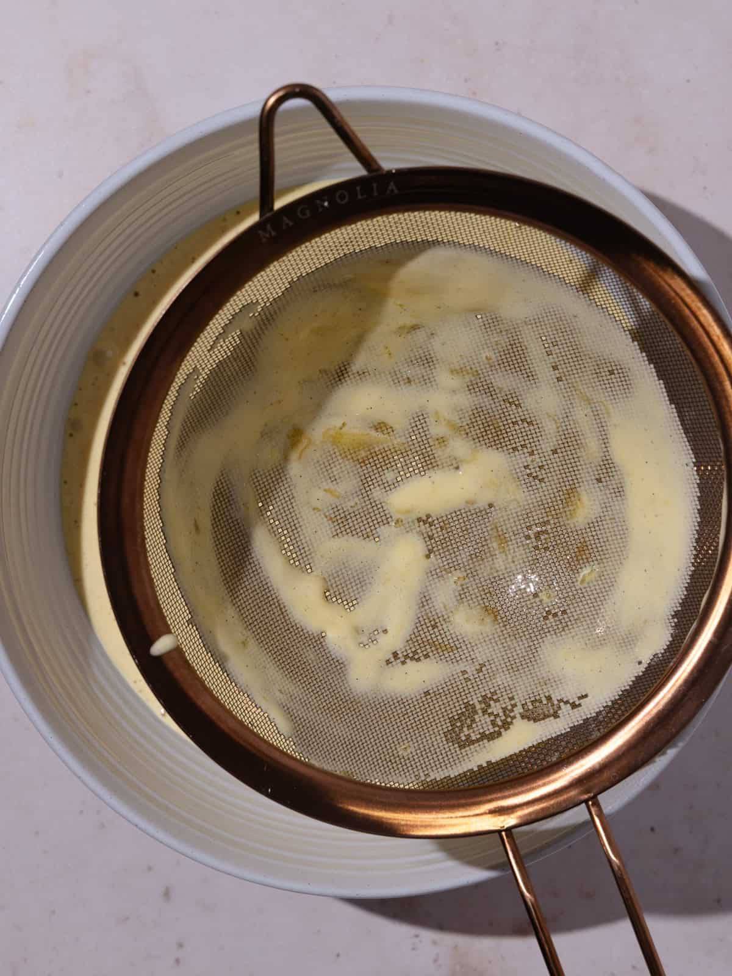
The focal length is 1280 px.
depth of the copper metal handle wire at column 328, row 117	37.3 centimetres.
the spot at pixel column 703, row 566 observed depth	42.1 centimetres.
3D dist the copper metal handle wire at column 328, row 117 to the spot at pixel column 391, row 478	14.5 centimetres.
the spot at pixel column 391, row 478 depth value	47.2 centimetres.
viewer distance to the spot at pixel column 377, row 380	46.7 centimetres.
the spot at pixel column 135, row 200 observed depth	42.2 centimetres.
